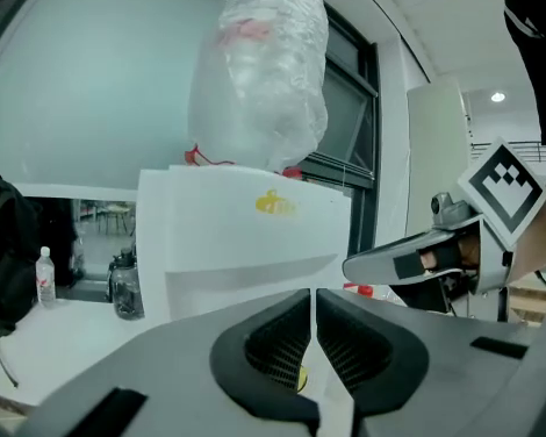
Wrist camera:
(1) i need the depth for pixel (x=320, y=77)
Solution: ~11.4 in
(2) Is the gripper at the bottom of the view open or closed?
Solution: The gripper looks closed or very nearly closed, with its two black fingers meeting at the top.
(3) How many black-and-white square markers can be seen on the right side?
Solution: Just one.
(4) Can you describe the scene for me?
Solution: The camera looks out over a gripper towards a white container with a yellow logo, and a large clear plastic bag sits above it. Bottles stand on a white surface to the left, and on the right a hand holds a grey device with a square marker on it. There is a dark-framed window behind, and a ceiling light shines at the upper right.
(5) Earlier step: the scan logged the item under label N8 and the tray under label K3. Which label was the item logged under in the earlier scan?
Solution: The item was logged under label N8.
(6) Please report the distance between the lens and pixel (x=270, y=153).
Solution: ~11.0 in
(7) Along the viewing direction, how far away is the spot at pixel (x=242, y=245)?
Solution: ~8.3 in
